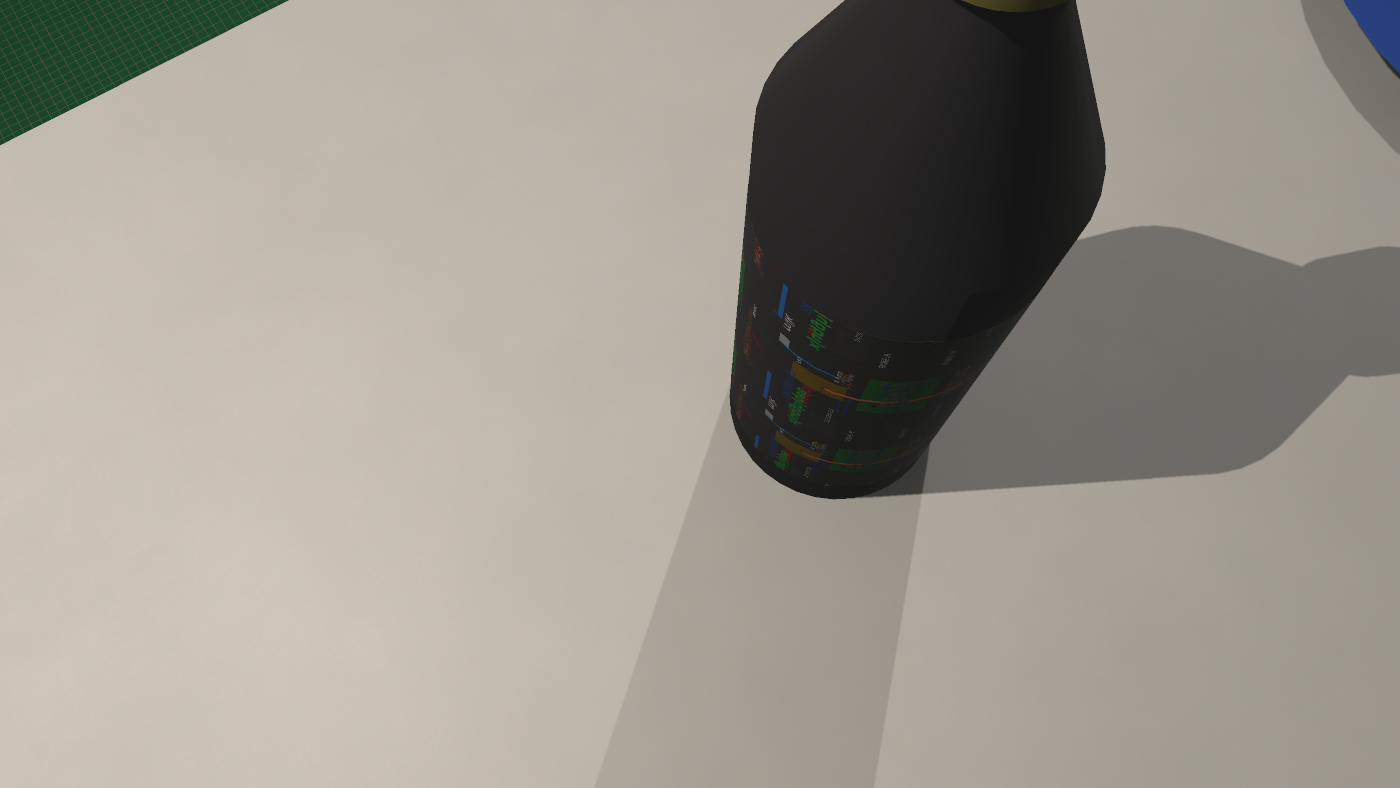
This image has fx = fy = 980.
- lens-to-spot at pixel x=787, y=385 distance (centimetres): 25
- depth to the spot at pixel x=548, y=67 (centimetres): 38
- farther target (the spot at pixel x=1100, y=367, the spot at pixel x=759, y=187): spot at pixel x=1100, y=367
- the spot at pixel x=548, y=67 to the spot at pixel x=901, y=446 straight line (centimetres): 21
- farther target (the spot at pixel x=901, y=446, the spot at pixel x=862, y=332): spot at pixel x=901, y=446
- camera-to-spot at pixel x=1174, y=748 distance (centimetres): 29
